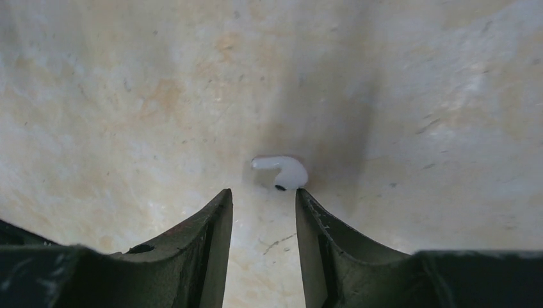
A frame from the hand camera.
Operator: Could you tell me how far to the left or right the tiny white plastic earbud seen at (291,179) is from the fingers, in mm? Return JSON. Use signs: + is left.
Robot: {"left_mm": -15}
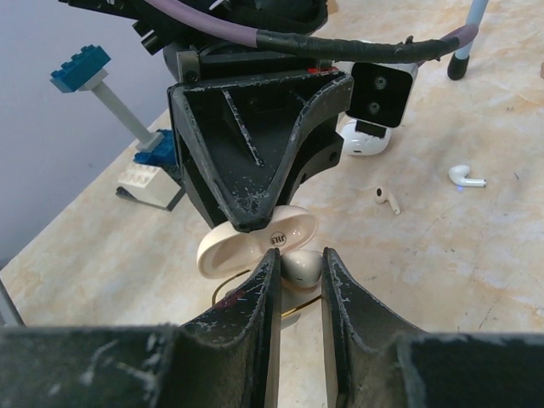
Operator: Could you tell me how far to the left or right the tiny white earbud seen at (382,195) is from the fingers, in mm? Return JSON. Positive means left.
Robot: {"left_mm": -64}
